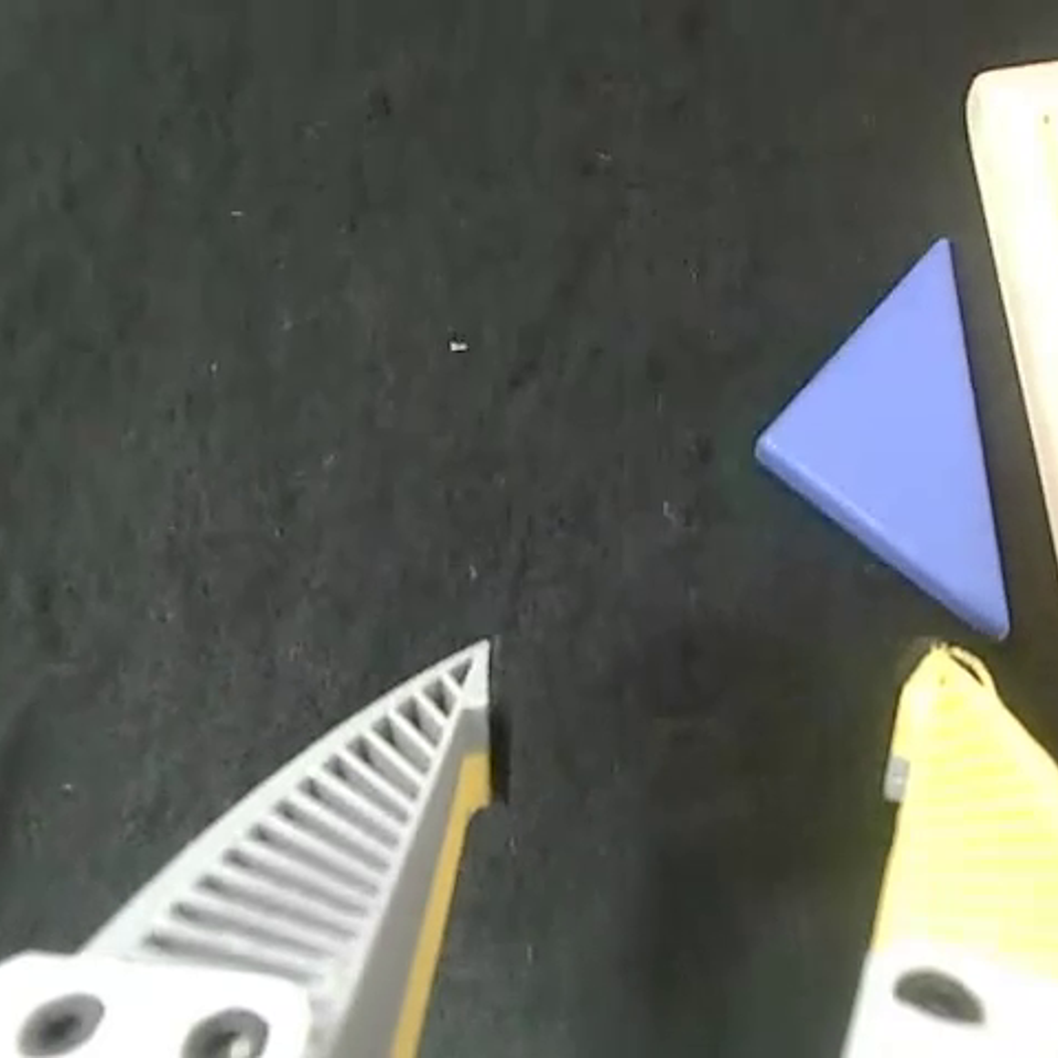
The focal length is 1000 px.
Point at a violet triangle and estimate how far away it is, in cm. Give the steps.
Position in the image: (898, 455)
Opposite edges: (770, 471), (981, 437)
Apparent span = sqrt((981 - 770)**2 + (471 - 437)**2) = 214 px
True span ~ 3.2 cm
Distance from the camera = focal length * true span / apparent span = 1000 * 3.2 / 214 = 15.0 cm
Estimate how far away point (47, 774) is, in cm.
16.8
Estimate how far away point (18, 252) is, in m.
0.198
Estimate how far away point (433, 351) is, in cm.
17.9
